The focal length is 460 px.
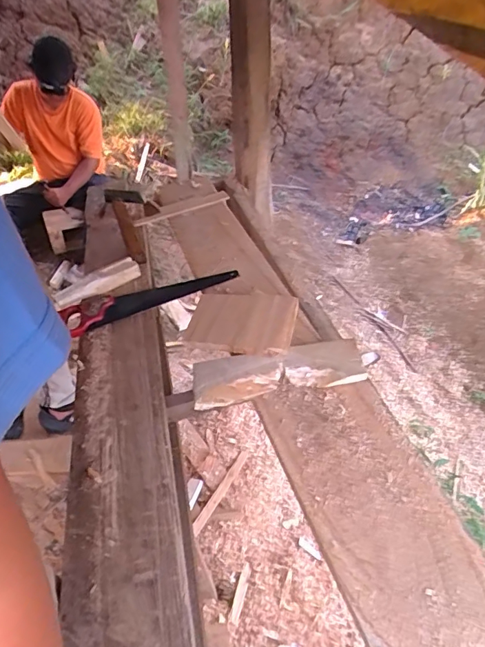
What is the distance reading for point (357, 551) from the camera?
0.58 metres

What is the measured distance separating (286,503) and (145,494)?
88.4 cm

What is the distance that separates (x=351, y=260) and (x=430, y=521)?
232.7cm

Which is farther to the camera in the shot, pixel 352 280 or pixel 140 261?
pixel 352 280

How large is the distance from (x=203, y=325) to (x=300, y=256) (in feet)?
6.52

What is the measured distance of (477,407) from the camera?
2.13m

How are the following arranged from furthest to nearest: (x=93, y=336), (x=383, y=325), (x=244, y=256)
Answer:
(x=383, y=325) → (x=244, y=256) → (x=93, y=336)

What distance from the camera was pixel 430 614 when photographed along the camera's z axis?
53.0cm

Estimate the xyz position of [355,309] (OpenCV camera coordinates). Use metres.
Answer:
(0.612, -0.076, 2.489)

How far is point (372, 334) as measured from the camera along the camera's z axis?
7.822 ft

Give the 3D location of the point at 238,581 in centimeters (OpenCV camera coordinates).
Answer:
(-1.2, 67.3, 120.5)

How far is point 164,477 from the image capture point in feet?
2.26

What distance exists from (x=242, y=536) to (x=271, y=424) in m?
0.68

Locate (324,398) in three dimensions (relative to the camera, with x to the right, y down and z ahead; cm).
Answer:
(13.3, 12.2, 75.2)

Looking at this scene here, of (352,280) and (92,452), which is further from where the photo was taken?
(352,280)

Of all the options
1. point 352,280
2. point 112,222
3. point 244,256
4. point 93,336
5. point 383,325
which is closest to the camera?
point 93,336

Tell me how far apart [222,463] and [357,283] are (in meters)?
1.58

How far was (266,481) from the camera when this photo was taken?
1423 millimetres

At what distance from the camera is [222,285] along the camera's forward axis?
3.277 ft

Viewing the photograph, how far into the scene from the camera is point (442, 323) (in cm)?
240.3

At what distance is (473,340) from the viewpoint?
91.55 inches

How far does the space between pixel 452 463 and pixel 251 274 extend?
58.77 inches

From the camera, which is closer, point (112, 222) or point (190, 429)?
point (112, 222)
